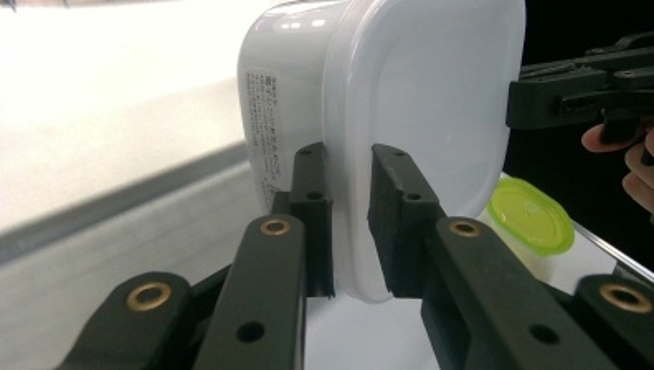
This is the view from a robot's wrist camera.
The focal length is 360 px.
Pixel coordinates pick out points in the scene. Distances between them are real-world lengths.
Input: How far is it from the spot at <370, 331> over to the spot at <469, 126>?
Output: around 22.4cm
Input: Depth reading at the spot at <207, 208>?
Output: around 35.7cm
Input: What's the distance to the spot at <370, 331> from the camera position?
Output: around 33.1cm
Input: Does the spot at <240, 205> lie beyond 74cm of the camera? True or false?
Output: false
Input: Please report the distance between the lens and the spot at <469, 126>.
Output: around 18.3cm
